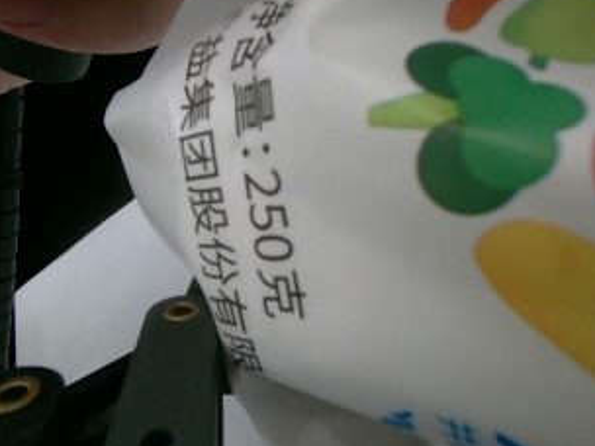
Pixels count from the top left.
sensor-to-point at column 498, row 204 distance: 5.0 centimetres
measured depth of the point at column 134, row 321: 27.5 centimetres
3D dist the point at column 498, row 204 to the point at column 134, row 321: 26.9 centimetres
